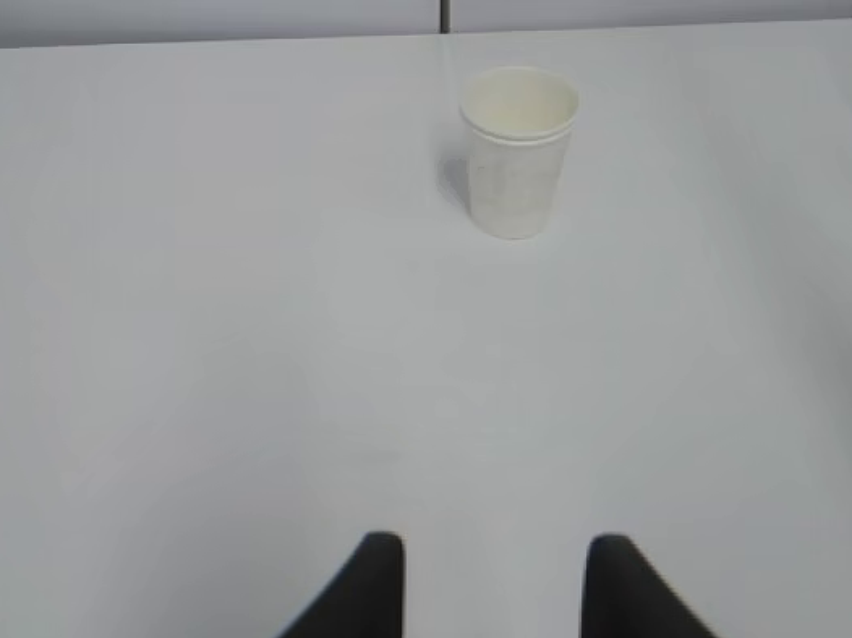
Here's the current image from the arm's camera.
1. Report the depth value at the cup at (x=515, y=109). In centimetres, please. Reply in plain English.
Relative to the camera, the cup at (x=515, y=109) sits at a depth of 50 cm.
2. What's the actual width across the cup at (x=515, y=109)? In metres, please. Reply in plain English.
To fit around the cup at (x=515, y=109), the fingers should spread 0.05 m.
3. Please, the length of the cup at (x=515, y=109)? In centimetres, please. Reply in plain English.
End to end, the cup at (x=515, y=109) spans about 10 cm.
